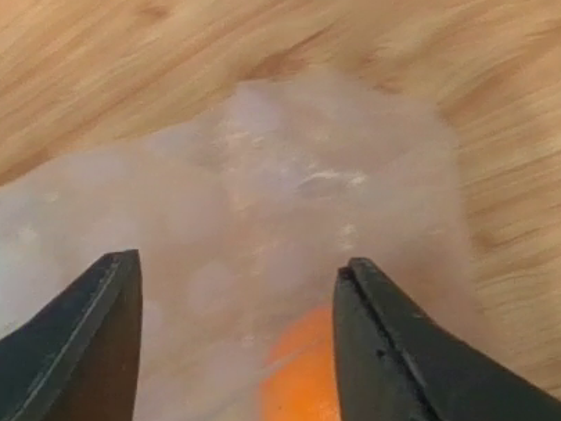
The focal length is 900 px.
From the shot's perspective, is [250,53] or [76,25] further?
[76,25]

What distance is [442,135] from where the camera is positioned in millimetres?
383

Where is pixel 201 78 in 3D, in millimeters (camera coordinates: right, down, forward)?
(-39, -65, 431)

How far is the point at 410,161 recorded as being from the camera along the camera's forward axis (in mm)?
383

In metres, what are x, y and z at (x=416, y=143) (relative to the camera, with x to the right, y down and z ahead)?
(0.057, -0.029, 0.384)

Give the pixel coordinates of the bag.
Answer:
(319, 179)

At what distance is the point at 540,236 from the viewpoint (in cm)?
36.9

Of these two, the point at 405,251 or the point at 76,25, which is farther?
the point at 76,25

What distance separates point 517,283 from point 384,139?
8.1 centimetres

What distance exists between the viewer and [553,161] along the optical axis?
0.366 m

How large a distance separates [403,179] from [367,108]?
3.5cm

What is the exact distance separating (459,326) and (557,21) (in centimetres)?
13.1

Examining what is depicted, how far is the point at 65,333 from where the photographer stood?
10.8 cm

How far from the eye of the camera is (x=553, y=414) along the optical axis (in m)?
0.085

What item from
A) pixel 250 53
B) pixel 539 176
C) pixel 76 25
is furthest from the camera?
pixel 76 25

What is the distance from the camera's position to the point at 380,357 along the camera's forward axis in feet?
0.336

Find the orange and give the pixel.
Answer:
(309,409)

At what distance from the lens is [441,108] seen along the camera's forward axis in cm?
38.3

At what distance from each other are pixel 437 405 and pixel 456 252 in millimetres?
300
